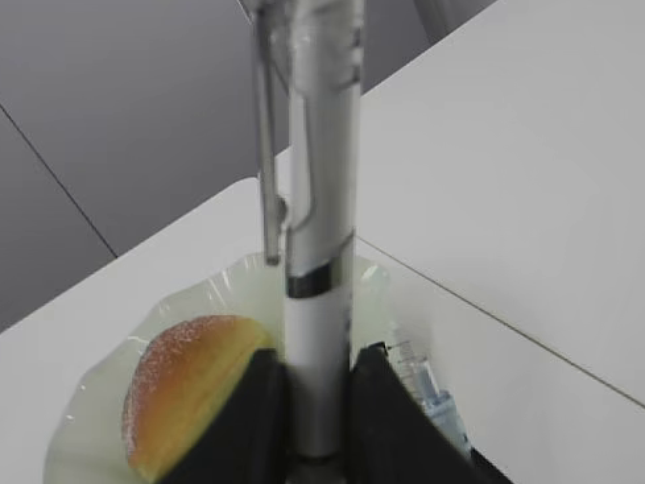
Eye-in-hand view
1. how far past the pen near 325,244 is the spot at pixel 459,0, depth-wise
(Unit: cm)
roughly 121.6 cm
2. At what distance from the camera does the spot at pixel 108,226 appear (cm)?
roughly 116.5 cm
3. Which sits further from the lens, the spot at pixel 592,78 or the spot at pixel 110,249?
the spot at pixel 110,249
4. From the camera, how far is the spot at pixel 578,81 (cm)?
roughly 57.4 cm
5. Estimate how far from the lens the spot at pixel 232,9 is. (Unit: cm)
roughly 110.9 cm
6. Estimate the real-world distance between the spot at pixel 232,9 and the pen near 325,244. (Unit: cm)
roughly 110.0 cm
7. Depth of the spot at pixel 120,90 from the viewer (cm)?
roughly 108.9 cm
